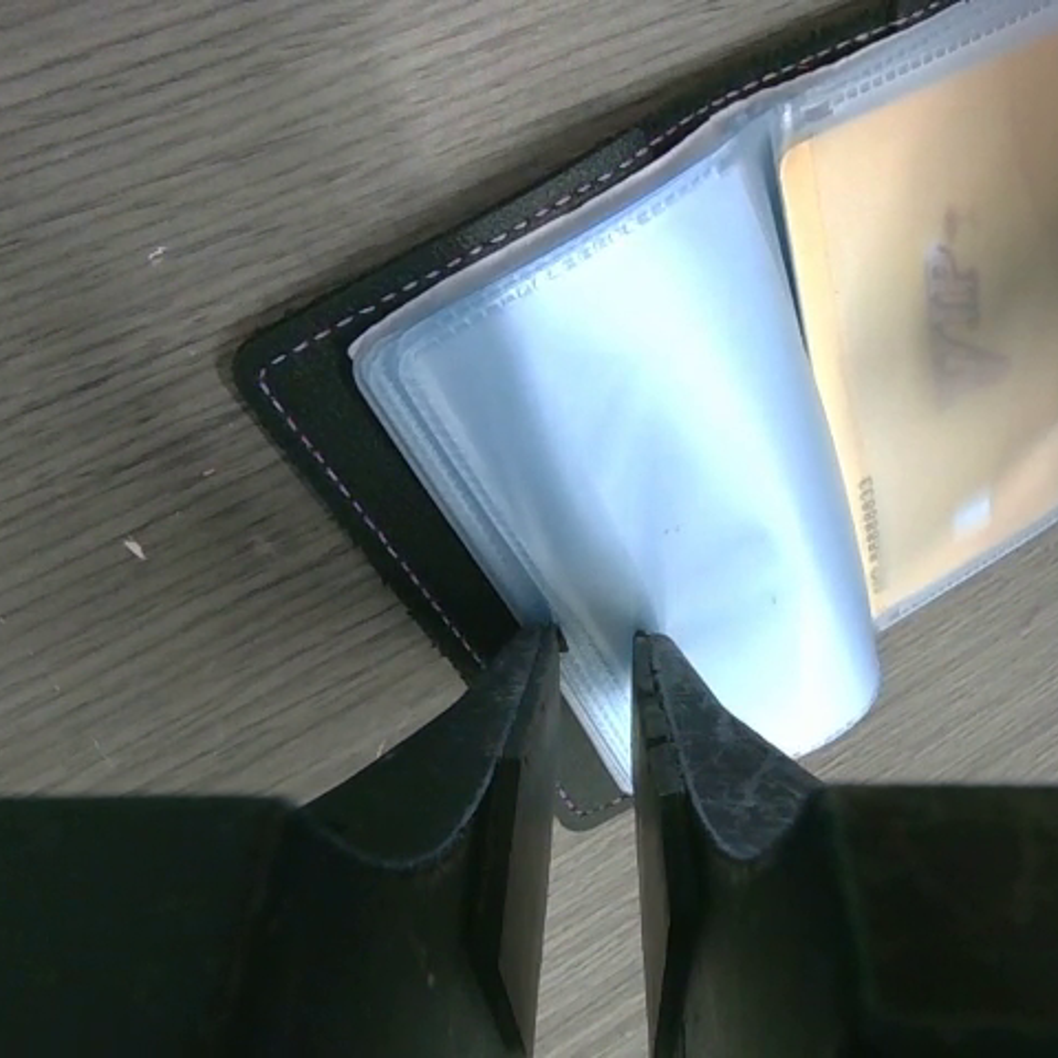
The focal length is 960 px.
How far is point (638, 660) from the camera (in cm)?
13.0
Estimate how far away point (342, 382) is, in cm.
11.8
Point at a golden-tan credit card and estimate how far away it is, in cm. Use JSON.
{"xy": [933, 192], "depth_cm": 14.2}
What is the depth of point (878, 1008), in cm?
3.0
